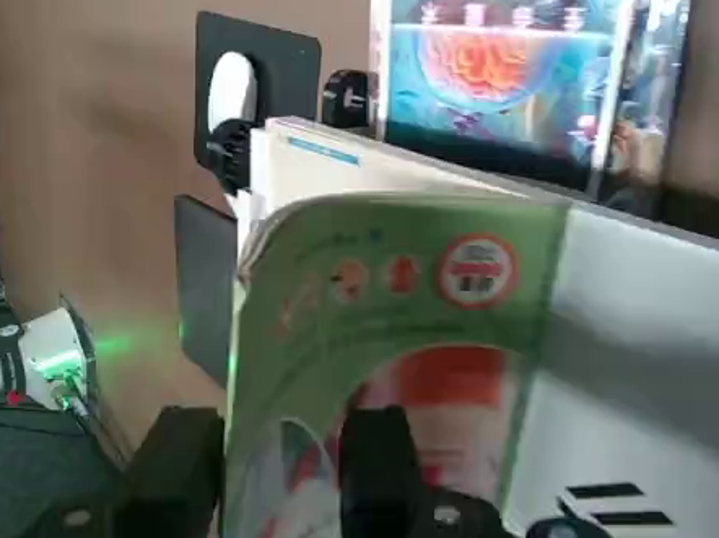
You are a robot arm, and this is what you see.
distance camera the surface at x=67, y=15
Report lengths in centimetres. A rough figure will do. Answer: 91 centimetres
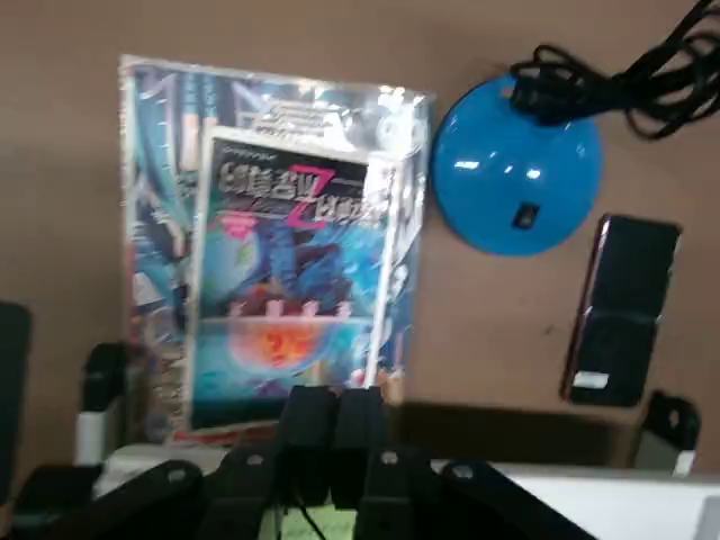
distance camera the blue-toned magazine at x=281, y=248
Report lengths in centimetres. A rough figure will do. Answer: 30 centimetres
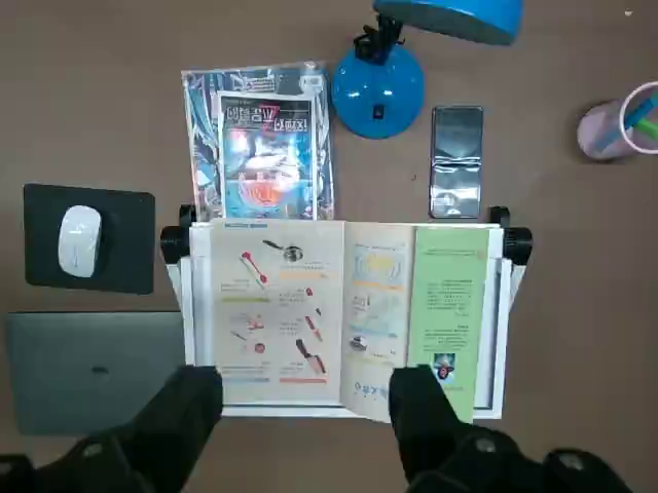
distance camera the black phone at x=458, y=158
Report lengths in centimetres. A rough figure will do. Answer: 60 centimetres
